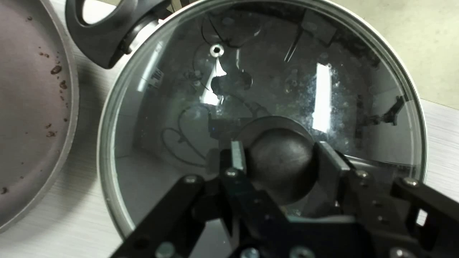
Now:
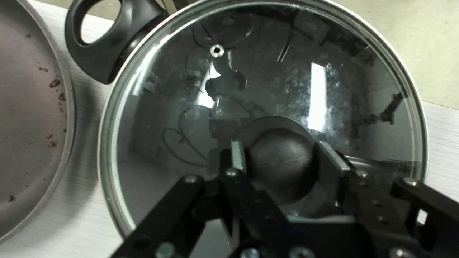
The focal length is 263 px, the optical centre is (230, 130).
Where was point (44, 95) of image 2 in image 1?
[44, 82]
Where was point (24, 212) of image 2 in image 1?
[19, 204]
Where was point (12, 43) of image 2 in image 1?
[11, 26]
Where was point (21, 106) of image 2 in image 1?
[19, 93]
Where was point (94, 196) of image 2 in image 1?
[92, 189]
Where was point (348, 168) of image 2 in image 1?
on the gripper
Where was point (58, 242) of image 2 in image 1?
[53, 237]
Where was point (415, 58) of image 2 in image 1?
[407, 66]
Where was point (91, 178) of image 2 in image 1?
[90, 170]
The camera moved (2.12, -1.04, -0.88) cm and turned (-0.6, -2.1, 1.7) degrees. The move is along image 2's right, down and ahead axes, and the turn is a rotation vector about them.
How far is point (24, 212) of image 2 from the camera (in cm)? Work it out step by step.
In image 1: (19, 204)
Lens distortion: small
Corrected for the turn = (19, 204) rotated by (0.6, 2.1, -1.7) degrees = (37, 205)
Disparity in x = 37 - 24 = 13 px
Pixels from centre = 37 - 230 = -193 px
Depth = (focal length · move right - pixels from centre · move ahead) / disparity = (263 · 2.12 - (-193) · (-0.88)) / 13 = (557.56 - 169.84) / 13 = 387.72 / 13 = 29.8 cm
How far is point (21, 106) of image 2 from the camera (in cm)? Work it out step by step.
In image 1: (19, 93)
Lens distortion: small
Corrected for the turn = (19, 93) rotated by (0.6, 2.1, -1.7) degrees = (33, 97)
Disparity in x = 33 - 21 = 12 px
Pixels from centre = 33 - 230 = -197 px
Depth = (focal length · move right - pixels from centre · move ahead) / disparity = (263 · 2.12 - (-197) · (-0.88)) / 12 = (557.56 - 173.36) / 12 = 384.2 / 12 = 32.0 cm
